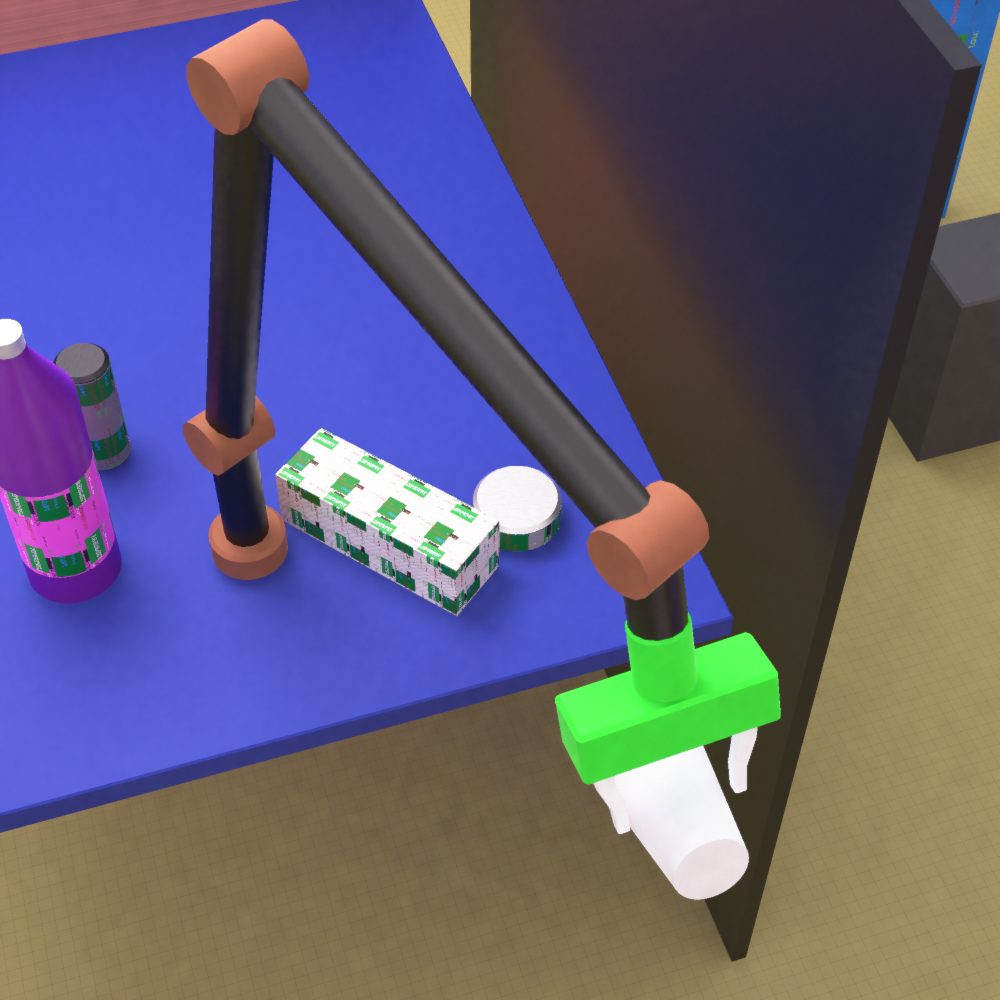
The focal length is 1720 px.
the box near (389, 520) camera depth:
1.57 metres
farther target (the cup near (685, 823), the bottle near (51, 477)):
The bottle
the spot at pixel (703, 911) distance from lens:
2.25 metres
